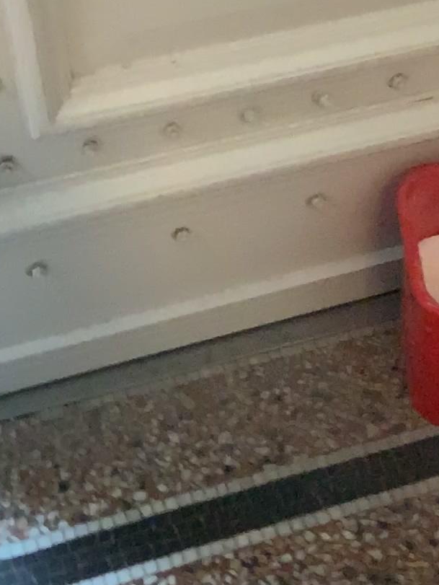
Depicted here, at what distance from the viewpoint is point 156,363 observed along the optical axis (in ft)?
4.95

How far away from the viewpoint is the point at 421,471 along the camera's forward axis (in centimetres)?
142

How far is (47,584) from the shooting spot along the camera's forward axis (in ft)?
4.37

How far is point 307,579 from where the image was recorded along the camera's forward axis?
1.33m

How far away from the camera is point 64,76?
1161 mm

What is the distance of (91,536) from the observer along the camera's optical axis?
1370mm

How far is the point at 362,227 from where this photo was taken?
4.85ft

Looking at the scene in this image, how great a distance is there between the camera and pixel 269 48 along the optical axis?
1197 millimetres

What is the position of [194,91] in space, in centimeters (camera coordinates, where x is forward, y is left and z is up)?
(120, 3, 21)

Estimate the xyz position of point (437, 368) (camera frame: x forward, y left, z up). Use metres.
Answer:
(1.35, -0.26, -0.09)

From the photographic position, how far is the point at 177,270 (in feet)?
4.72
